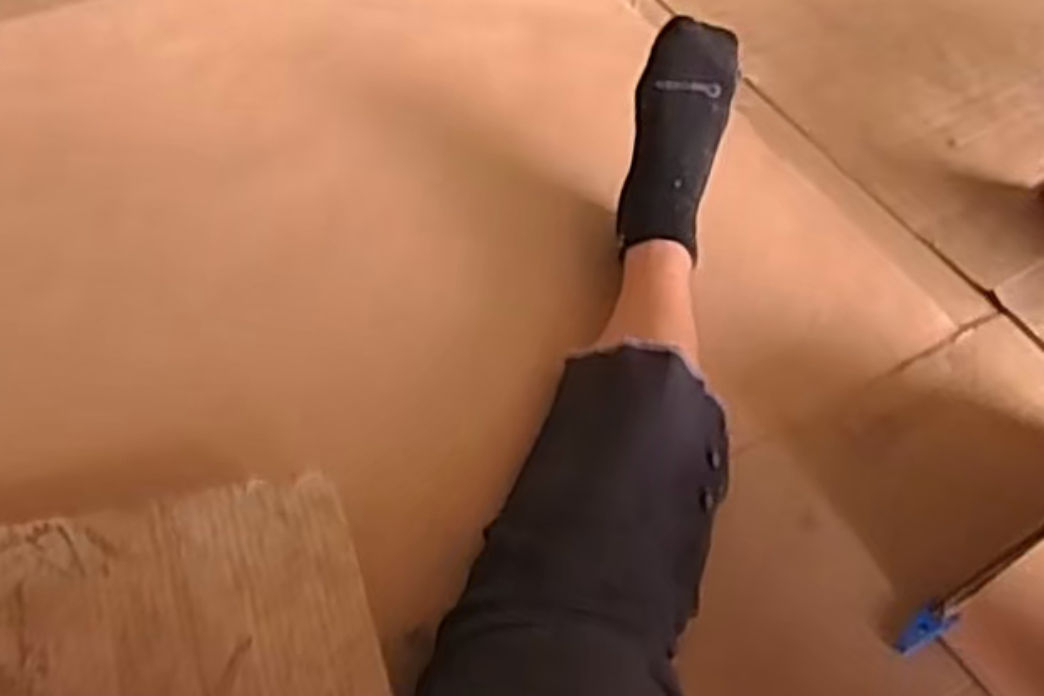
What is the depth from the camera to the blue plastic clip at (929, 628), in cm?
72.3
